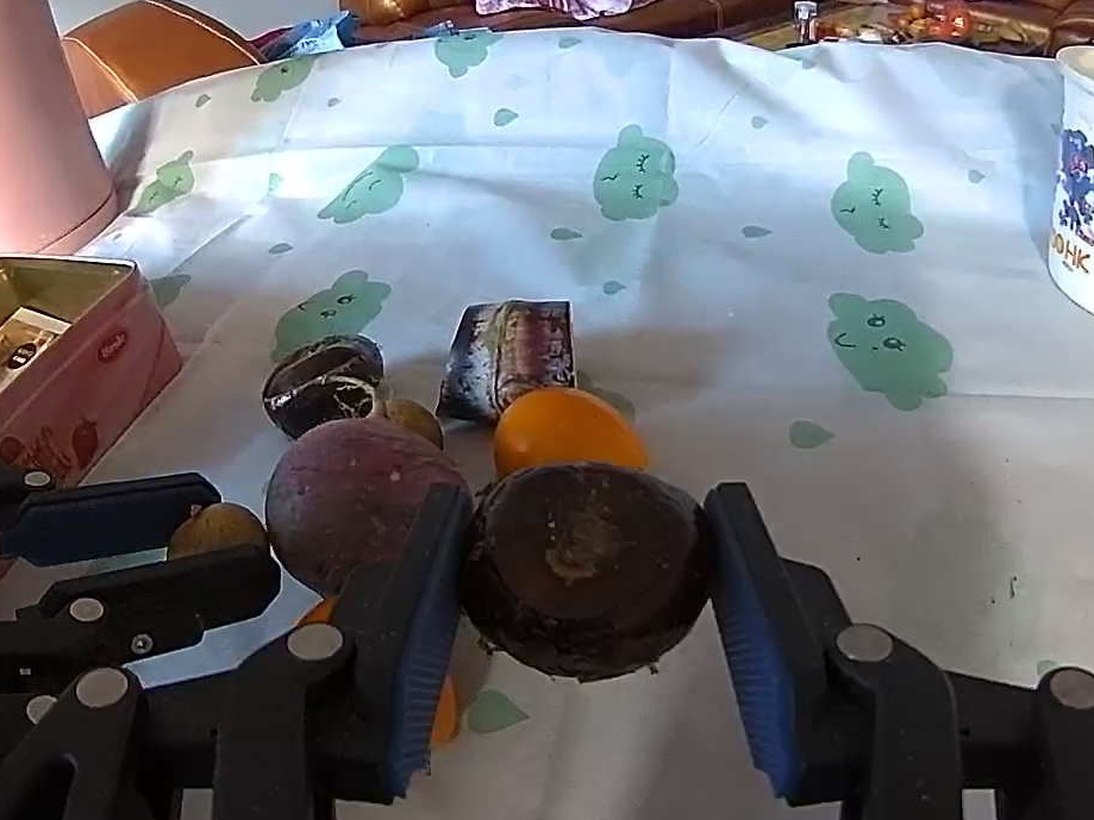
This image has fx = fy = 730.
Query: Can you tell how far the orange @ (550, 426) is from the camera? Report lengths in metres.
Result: around 0.190 metres
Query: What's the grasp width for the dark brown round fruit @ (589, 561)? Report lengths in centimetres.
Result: around 3.6 centimetres
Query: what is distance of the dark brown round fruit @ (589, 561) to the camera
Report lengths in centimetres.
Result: around 10.3 centimetres
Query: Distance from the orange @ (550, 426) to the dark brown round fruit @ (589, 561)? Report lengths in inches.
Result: around 3.5 inches
